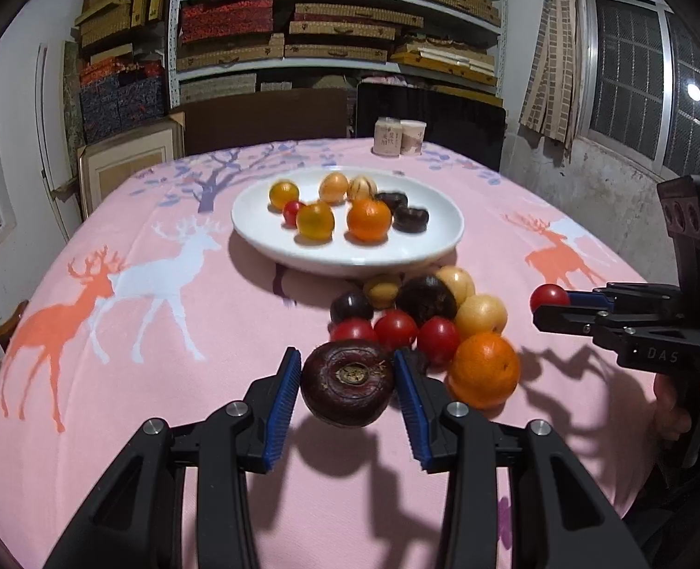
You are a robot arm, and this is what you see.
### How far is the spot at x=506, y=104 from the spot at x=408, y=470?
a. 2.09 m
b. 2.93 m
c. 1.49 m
a

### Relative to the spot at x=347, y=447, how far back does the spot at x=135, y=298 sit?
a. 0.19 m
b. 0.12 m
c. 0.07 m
c

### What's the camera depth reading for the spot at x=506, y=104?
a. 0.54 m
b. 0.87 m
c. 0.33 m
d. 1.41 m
d

